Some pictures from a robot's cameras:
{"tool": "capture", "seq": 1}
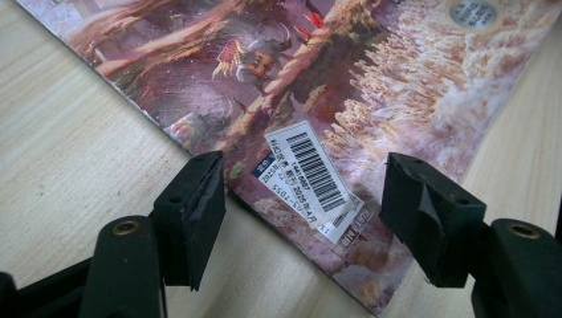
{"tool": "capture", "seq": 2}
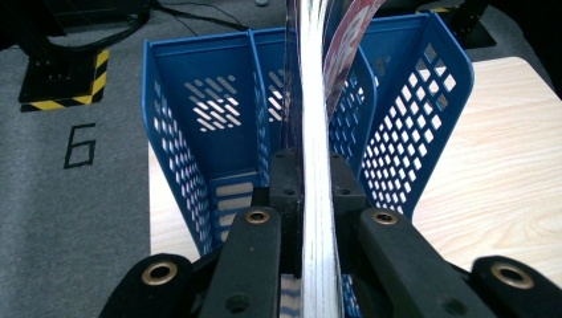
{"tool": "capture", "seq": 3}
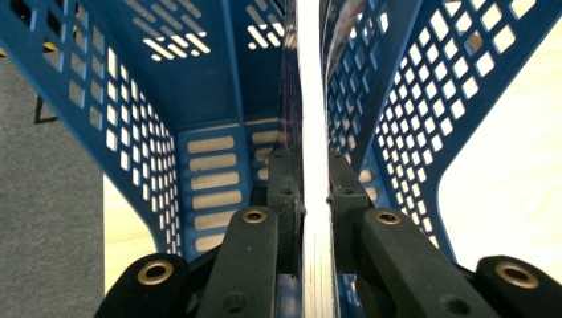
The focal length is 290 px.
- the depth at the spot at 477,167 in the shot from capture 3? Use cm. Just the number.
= 37.9
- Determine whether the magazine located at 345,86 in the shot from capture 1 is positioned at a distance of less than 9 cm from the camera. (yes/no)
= No
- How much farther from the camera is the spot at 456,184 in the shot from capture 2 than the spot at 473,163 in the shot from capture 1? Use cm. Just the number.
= 35.2
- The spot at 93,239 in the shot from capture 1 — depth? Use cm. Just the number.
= 9.8
